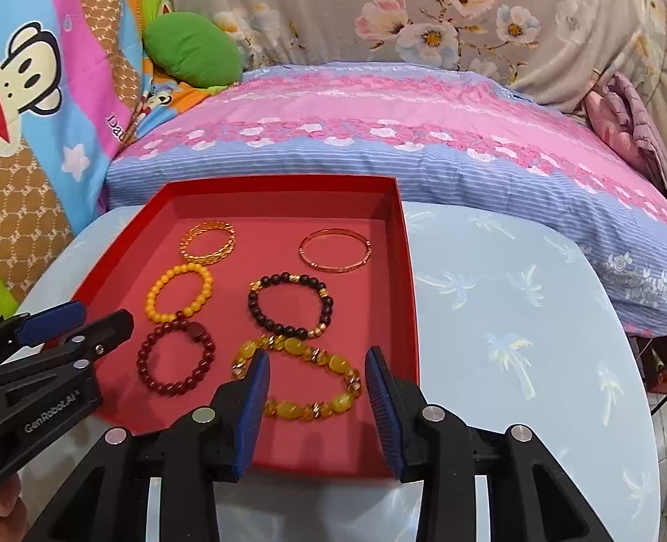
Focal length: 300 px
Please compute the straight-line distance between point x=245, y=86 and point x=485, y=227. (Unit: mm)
I get 771 mm.

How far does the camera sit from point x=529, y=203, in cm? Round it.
The depth is 32 cm.

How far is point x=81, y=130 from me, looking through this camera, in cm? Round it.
Roughly 31 cm from the viewpoint.

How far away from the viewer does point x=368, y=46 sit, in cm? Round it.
I'd say 83 cm.

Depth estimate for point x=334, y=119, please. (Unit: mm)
Point x=334, y=119 sits about 444 mm away.

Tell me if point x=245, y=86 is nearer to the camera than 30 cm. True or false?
false

